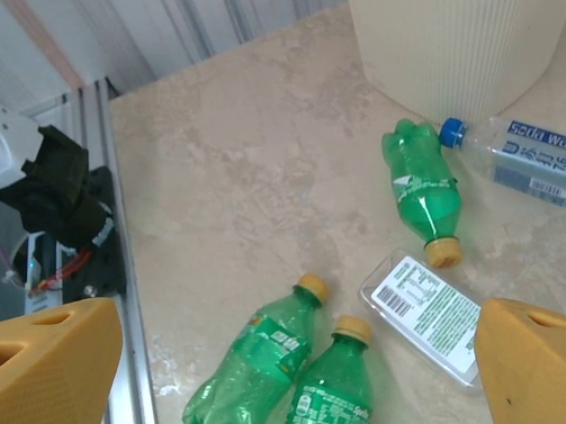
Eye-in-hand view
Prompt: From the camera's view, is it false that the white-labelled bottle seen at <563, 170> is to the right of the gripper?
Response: No

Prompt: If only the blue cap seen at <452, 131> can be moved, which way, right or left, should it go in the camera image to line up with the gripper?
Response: Left

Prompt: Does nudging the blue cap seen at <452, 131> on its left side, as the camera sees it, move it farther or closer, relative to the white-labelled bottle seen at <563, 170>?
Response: Closer

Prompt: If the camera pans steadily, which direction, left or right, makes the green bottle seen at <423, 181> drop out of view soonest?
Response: Left

